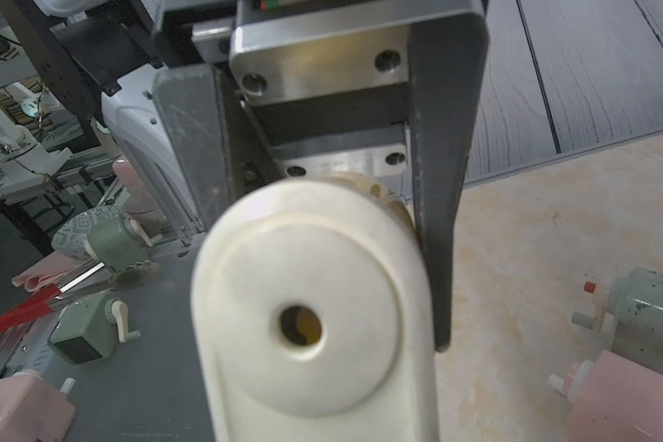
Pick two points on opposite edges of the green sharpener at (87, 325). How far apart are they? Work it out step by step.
Physical size ≈ 8.5 cm
Edge pixels: (75, 301), (104, 357)
Apparent size = √((104 - 75)² + (357 - 301)²) = 63 px
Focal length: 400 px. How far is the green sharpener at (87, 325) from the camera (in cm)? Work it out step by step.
Distance = focal length × physical size / apparent size = 400 × 8.5 / 63 = 54.0 cm
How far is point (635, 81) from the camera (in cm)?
62.1
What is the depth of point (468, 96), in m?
0.101
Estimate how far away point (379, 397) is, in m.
0.078
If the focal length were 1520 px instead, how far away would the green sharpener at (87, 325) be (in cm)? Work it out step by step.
Distance = focal length × physical size / apparent size = 1520 × 8.5 / 63 = 205.1 cm
